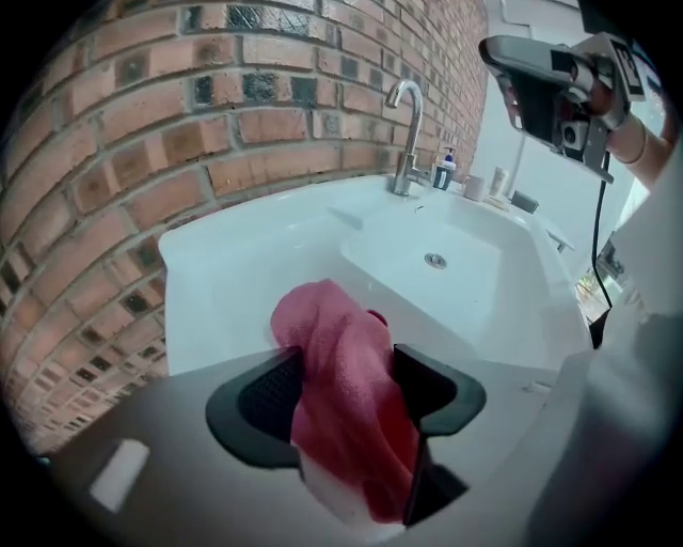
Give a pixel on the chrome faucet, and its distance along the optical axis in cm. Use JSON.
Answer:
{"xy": [402, 176], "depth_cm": 36.4}

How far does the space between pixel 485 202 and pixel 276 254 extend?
0.760 m

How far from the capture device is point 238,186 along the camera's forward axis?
0.206 m

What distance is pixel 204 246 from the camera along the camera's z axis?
7.70 inches

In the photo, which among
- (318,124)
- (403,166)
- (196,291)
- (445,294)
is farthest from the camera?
(403,166)

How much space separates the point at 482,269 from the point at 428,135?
502mm

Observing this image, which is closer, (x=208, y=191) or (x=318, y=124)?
(x=208, y=191)

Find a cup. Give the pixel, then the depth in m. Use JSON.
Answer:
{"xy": [476, 188], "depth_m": 0.465}

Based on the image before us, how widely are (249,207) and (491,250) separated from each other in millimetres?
702

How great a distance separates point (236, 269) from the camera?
0.637 ft

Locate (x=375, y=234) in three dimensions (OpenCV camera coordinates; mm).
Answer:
(62, -68, 300)

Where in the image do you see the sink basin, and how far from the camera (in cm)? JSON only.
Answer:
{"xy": [469, 272], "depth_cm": 36.3}

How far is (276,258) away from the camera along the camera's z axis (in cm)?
21.9

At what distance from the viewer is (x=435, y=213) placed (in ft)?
1.540

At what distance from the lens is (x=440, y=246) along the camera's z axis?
439mm

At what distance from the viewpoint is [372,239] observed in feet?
0.983

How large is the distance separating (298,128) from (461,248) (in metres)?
0.531

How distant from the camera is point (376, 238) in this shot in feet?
1.000

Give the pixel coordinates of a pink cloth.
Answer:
[343,405]

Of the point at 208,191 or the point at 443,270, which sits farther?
the point at 443,270

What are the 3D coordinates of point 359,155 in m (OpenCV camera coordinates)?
(0.038, -0.262, 0.321)
